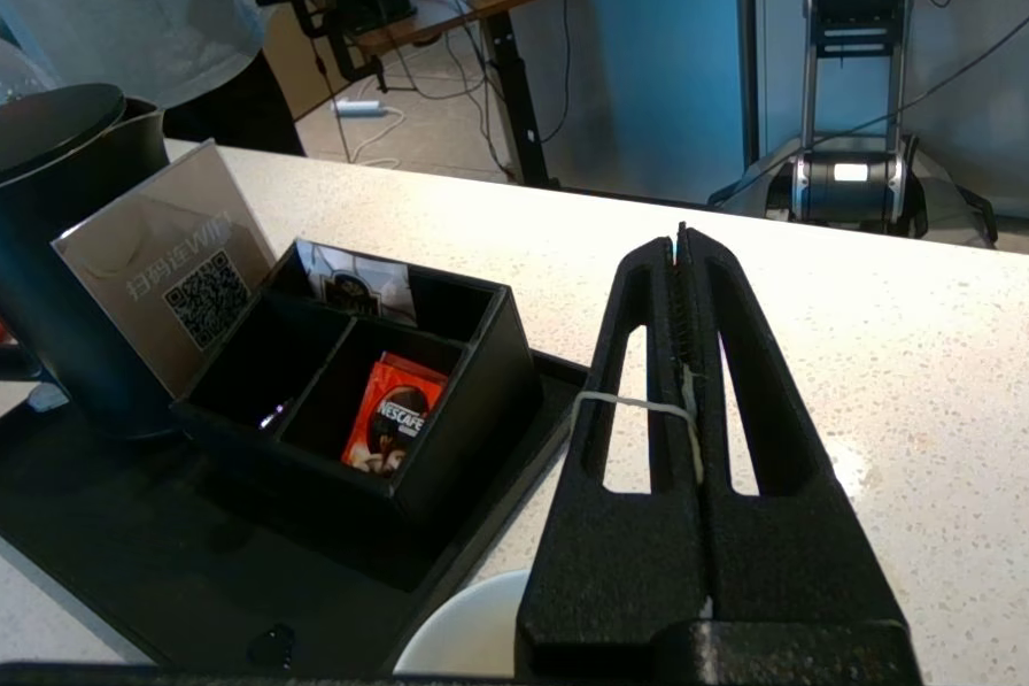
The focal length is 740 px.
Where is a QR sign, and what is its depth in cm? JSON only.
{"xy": [207, 300], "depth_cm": 44.3}
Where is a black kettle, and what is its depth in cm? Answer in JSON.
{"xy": [29, 166], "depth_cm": 37.0}
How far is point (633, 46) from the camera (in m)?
1.642
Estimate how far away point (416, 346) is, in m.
0.399
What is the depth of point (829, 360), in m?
0.442
